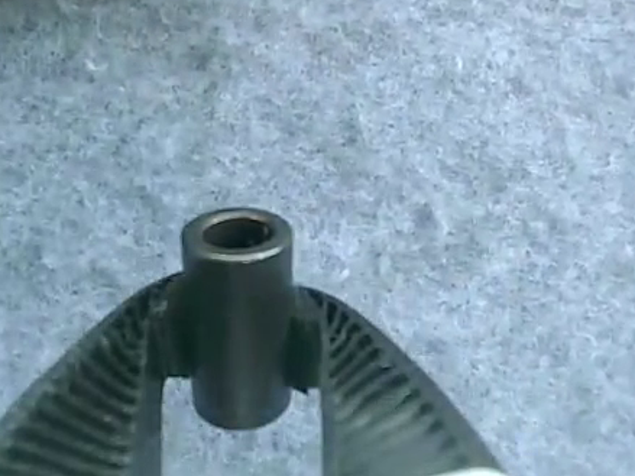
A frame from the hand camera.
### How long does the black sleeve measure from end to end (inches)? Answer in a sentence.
Tip to tip, the black sleeve measures about 1.5 in.

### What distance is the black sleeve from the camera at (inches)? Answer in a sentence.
From the lens, the black sleeve is about 4.0 in away.

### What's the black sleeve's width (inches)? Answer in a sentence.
The true width of the black sleeve is 0.8 in.

